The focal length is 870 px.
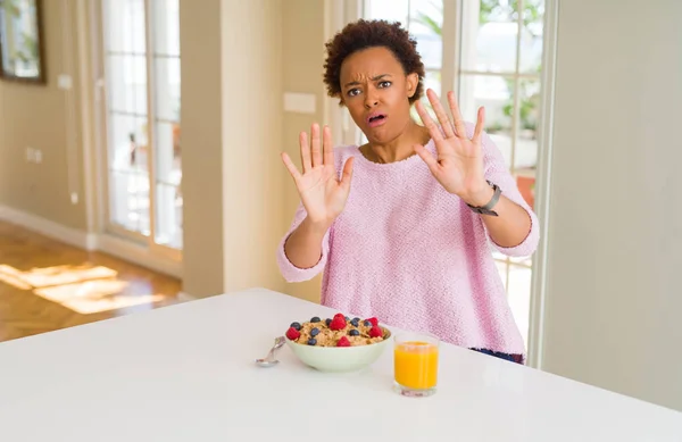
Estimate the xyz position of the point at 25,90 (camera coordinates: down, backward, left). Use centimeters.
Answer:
(-99, -664, 240)

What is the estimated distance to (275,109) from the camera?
4496 millimetres

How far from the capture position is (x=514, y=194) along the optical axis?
1.97 metres

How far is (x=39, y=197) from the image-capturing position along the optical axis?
6.76 metres

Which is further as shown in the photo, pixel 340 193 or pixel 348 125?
pixel 348 125

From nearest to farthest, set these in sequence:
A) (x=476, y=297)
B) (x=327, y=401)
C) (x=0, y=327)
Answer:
1. (x=327, y=401)
2. (x=476, y=297)
3. (x=0, y=327)

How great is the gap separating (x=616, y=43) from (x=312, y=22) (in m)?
1.77

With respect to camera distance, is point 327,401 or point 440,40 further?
point 440,40

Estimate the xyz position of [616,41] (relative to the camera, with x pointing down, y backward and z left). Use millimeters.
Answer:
(-590, -2873, -906)

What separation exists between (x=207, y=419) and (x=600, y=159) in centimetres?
204

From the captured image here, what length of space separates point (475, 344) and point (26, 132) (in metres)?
5.50

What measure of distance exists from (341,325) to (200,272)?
3.13 m

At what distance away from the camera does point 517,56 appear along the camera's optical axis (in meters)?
3.32

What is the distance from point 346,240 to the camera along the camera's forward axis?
214 cm

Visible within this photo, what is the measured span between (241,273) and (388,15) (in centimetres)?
151

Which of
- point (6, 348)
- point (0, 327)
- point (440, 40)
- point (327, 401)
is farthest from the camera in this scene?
point (0, 327)

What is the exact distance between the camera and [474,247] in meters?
2.08

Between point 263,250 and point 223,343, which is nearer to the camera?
point 223,343

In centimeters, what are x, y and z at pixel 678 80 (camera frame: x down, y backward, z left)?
(-44, -273, -105)

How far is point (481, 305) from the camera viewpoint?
209 cm

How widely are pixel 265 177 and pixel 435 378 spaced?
3.17m

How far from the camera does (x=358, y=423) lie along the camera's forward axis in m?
1.31

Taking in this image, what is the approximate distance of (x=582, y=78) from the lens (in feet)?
9.80
